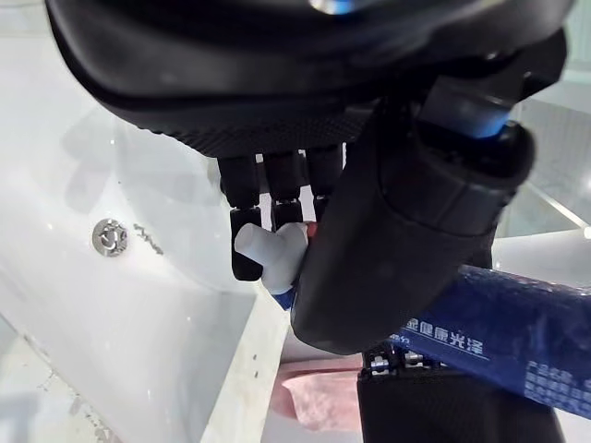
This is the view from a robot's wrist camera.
the spot at (280, 238) camera distance - 4 inches
distance from the spot at (391, 361) to the spot at (242, 247) - 4 inches
deeper of the spot at (242, 247) and the spot at (64, 193) - the spot at (64, 193)
nearer to lens (the spot at (166, 175) / the spot at (571, 300)) - the spot at (571, 300)
the spot at (502, 360) depth - 3 inches
the spot at (391, 361) depth estimate - 6 inches
